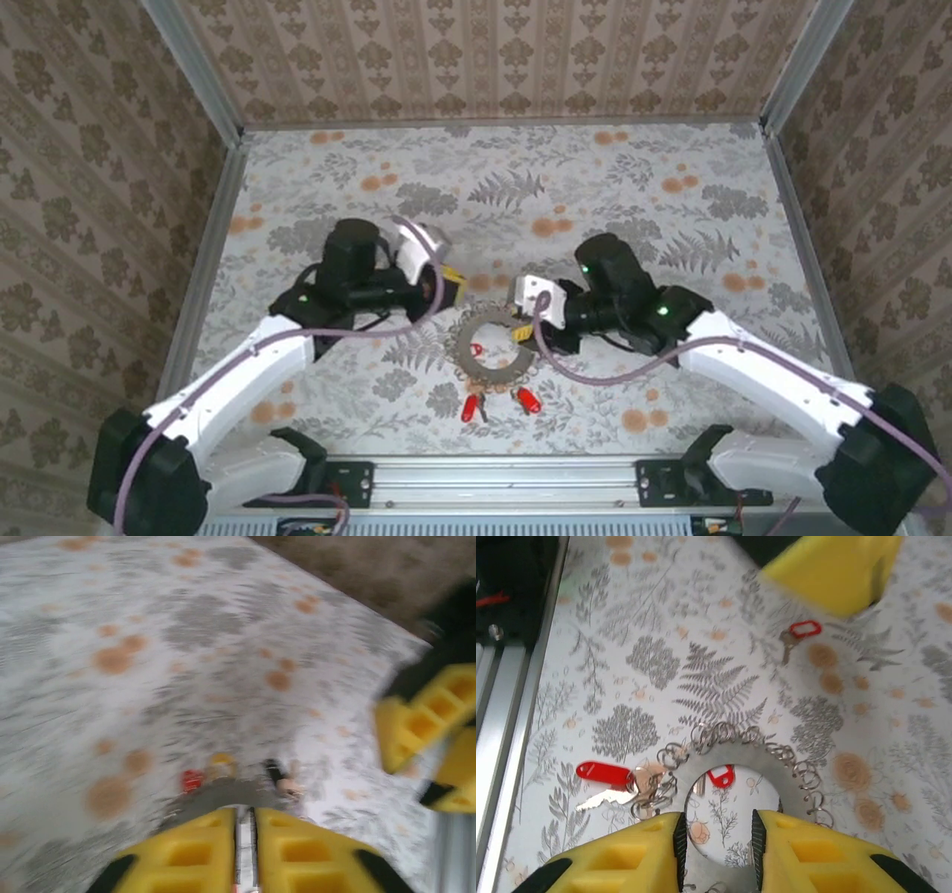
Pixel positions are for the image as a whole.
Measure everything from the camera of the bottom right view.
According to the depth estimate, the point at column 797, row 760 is 11.4 in from the camera.
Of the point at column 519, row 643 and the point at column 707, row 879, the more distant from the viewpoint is the point at column 519, row 643.
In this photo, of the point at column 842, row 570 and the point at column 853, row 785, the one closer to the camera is the point at column 842, row 570.
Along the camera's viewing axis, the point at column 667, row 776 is 10.5 in out.
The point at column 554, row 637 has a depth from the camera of 12.7 in.
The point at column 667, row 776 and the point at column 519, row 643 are 8.5 in apart.
